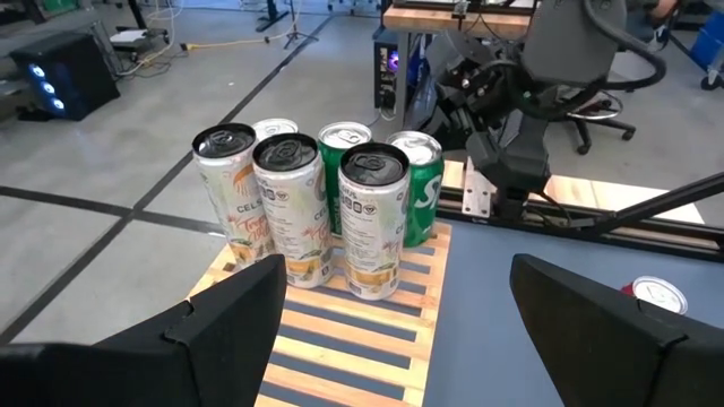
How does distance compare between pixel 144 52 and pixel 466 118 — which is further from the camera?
pixel 144 52

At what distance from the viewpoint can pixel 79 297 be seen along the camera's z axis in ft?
4.785

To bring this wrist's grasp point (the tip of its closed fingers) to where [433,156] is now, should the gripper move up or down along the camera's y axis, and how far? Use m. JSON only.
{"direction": "up", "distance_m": 0.068}

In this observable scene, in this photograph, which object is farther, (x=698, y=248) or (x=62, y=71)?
(x=62, y=71)

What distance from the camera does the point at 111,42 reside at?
3.114 metres

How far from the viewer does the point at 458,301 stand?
0.557 metres

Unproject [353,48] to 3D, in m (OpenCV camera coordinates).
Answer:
(-0.114, -1.549, 3.565)

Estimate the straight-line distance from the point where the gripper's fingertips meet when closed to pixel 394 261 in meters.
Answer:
0.235

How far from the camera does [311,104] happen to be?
2665mm

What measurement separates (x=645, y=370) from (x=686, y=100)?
326.8 cm

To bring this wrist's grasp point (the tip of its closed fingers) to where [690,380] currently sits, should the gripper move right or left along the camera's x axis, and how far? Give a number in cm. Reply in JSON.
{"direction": "right", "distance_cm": 3.9}

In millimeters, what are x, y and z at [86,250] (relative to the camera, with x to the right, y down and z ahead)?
(-1267, 199, 1647)

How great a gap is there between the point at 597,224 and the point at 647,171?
1691 mm

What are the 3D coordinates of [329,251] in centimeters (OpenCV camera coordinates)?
(-3.6, 4.5, 37.0)

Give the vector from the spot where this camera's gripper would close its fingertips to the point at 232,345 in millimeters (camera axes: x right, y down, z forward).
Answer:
(-37, 9, -37)

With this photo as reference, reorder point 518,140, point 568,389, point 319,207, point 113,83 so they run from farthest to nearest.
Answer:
point 113,83
point 518,140
point 319,207
point 568,389

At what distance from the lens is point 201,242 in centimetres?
166.8

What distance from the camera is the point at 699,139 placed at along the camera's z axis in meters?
2.087

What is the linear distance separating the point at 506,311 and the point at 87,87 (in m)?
3.110

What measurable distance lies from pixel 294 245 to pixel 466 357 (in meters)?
0.306

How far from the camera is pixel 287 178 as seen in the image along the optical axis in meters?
0.289

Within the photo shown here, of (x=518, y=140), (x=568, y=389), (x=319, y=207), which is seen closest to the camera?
(x=568, y=389)

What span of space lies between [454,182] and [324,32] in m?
3.723

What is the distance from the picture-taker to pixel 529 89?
1.076 ft

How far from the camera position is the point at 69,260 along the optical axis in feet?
5.263

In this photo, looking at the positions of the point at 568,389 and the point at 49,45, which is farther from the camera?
the point at 49,45

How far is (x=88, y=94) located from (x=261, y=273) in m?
3.241
